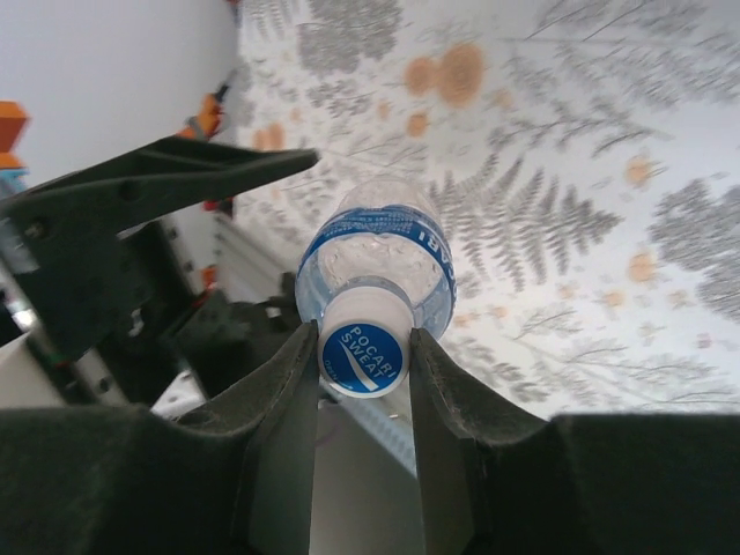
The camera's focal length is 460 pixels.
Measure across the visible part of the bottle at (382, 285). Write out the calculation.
True size ~ 6.3 cm
Endpoints: (300, 316), (451, 261)
Size in the image = sqrt((451 - 300)**2 + (316 - 261)**2) = 161 px
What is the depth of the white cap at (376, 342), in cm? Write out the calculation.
True size ~ 2.7 cm
Endpoints: (319, 337), (409, 346)
Size in the image = sqrt((409 - 319)**2 + (346 - 337)**2) = 90 px
Distance = focal length * true size / size in the image = 460 * 2.7 / 90 = 13.8 cm
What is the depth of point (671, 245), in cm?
26.5
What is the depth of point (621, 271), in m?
0.29
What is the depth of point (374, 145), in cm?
43.5
